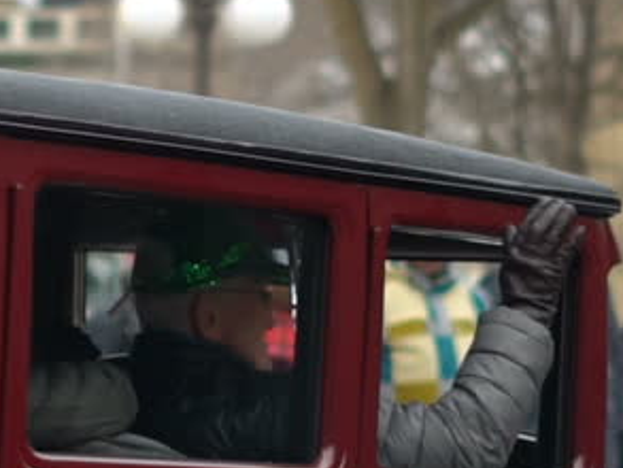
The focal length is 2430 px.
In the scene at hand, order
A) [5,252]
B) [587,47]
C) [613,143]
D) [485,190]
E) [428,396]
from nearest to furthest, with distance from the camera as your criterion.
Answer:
[5,252]
[485,190]
[428,396]
[587,47]
[613,143]

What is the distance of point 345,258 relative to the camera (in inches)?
180

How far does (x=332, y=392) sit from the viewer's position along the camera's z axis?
4.56 m

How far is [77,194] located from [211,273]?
0.44 metres

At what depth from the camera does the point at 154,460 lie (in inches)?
170

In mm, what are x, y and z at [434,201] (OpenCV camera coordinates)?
(240, -65, 4778)

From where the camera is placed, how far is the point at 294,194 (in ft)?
14.8

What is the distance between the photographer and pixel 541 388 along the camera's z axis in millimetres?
5000

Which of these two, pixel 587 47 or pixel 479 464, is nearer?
pixel 479 464

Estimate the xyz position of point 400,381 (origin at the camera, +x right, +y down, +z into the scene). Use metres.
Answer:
(0.31, 0.51, 8.46)

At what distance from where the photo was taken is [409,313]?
27.2 ft

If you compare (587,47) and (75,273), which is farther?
(587,47)

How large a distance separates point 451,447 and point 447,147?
62 cm

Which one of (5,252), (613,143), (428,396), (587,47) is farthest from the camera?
(613,143)

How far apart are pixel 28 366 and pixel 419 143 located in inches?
42.6

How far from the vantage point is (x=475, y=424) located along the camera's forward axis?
4.70 m

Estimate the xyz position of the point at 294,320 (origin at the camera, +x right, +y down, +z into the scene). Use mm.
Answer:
(-33, 163, 4630)

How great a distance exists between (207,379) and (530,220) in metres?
0.76

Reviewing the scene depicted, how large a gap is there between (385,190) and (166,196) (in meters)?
0.50

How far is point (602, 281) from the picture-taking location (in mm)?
5120

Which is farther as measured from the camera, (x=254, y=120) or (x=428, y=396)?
(x=428, y=396)

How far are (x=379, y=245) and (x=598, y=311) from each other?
2.24 ft

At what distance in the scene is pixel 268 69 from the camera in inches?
1691
